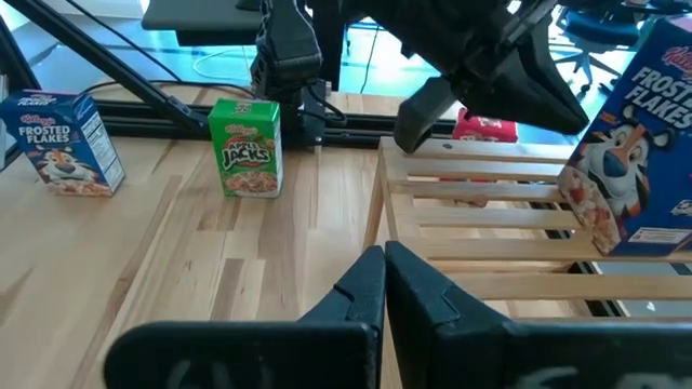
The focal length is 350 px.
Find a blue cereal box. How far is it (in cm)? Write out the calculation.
Location: (54, 123)
Edges: (38, 90), (84, 194)
Size in the image = √((84 - 38)² + (194 - 90)²) = 114 px
Actual size ≈ 12.7 cm
Distance = focal length × actual size / size in the image = 350 × 12.7 / 114 = 39.0 cm
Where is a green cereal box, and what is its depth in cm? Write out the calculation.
Location: (243, 119)
Edges: (216, 150), (280, 146)
Size in the image = √((280 - 216)² + (150 - 146)²) = 64 px
Actual size ≈ 7.6 cm
Distance = focal length × actual size / size in the image = 350 × 7.6 / 64 = 41.6 cm
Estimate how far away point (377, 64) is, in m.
2.916
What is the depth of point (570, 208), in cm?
25.5
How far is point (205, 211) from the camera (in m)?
0.443
